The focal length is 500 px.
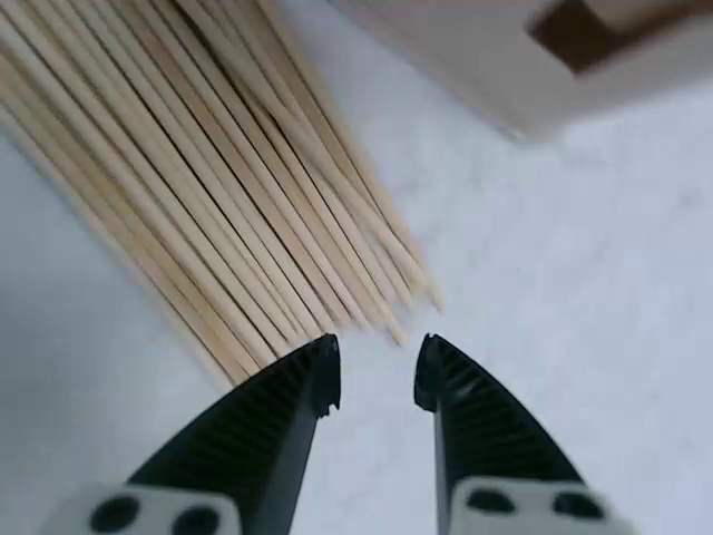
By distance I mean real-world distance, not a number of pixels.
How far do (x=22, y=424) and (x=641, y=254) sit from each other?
0.916ft

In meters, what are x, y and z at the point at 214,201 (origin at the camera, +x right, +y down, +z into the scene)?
(-0.054, -0.023, 0.203)

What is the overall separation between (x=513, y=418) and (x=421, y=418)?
0.444 ft

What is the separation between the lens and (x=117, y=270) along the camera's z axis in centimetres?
19.9

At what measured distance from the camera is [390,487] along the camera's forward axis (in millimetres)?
226

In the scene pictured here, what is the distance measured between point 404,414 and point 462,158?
0.115m

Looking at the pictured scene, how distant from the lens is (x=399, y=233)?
21.3cm

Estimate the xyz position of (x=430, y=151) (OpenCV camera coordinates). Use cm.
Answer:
(3.4, -4.6, 21.7)

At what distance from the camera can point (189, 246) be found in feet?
0.659

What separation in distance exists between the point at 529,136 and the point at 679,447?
175mm

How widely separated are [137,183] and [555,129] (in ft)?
0.582

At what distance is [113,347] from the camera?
20.2cm

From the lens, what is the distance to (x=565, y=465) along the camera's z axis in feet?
0.275

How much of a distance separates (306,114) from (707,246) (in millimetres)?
207

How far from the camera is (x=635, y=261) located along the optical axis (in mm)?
242

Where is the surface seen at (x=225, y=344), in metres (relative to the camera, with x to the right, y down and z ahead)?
(-0.051, 0.035, 0.205)

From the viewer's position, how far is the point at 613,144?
0.235m

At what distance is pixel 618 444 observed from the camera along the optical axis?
247 millimetres
